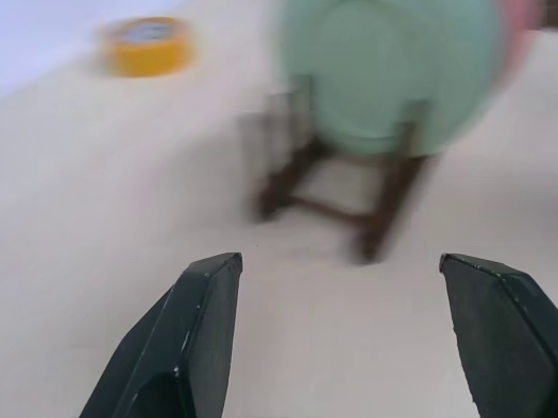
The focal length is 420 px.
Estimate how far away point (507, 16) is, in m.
0.271
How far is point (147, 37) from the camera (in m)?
0.509
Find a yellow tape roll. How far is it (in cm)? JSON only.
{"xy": [150, 46], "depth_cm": 49.8}
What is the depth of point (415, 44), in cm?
27.3
